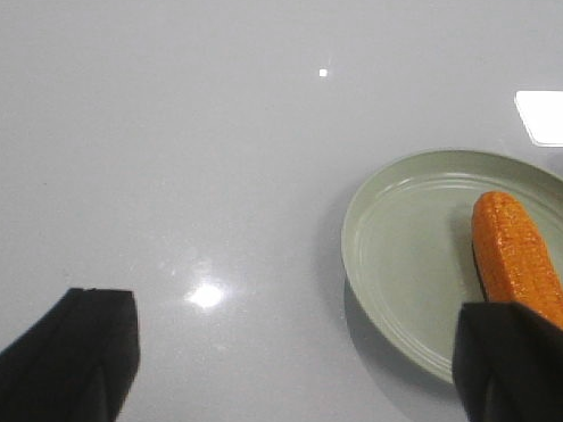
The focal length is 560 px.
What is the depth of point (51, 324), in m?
0.095
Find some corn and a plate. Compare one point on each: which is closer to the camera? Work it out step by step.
Corn: pixel (514, 265), depth ≈ 33.9 cm
Plate: pixel (406, 231), depth ≈ 39.5 cm
Comparison: 33.9 < 39.5
Answer: corn
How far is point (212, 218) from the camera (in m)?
0.403
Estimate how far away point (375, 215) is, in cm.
39.6
